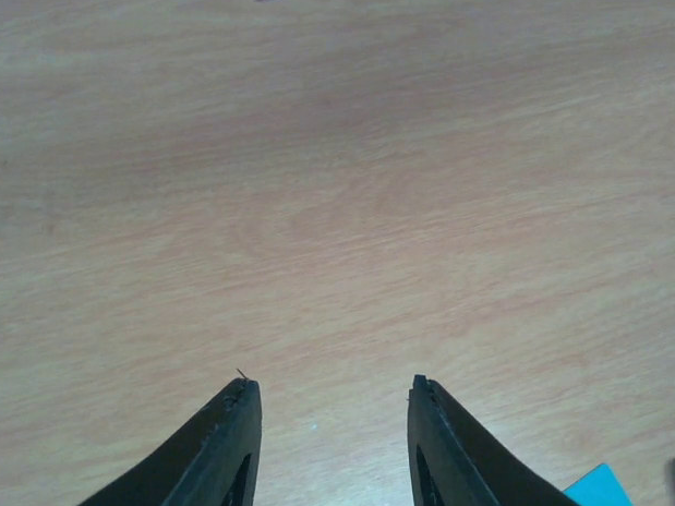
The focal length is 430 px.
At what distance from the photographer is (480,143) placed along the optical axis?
330 millimetres

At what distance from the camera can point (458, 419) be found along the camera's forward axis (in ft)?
0.242

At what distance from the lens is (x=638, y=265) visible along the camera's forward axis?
1.078ft

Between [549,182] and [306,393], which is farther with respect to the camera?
[549,182]

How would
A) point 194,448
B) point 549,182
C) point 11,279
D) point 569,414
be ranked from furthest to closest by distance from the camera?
point 549,182 > point 569,414 > point 11,279 > point 194,448

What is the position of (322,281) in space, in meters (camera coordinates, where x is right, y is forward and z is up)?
(-0.011, 0.301, -0.020)

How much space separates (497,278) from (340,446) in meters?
0.163

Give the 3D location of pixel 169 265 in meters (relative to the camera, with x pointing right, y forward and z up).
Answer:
(-0.116, 0.292, -0.009)

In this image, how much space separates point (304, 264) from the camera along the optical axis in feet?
0.991

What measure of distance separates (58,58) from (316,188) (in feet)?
0.694

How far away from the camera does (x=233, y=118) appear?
313 mm

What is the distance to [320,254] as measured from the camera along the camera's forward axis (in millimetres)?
304

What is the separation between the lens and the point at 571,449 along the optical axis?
301 millimetres

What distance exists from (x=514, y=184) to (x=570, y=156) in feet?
0.180

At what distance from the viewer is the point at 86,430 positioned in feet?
0.887

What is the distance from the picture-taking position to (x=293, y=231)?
30.5cm

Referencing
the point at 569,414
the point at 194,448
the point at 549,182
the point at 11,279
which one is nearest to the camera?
the point at 194,448

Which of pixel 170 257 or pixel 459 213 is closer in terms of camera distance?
pixel 170 257

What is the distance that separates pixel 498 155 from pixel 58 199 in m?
0.323

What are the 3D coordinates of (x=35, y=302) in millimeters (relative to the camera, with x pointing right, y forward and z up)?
(-201, 279, -33)

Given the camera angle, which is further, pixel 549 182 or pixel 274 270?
pixel 549 182

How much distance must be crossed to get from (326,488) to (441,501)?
23.1 cm

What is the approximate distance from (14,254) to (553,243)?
0.384 m
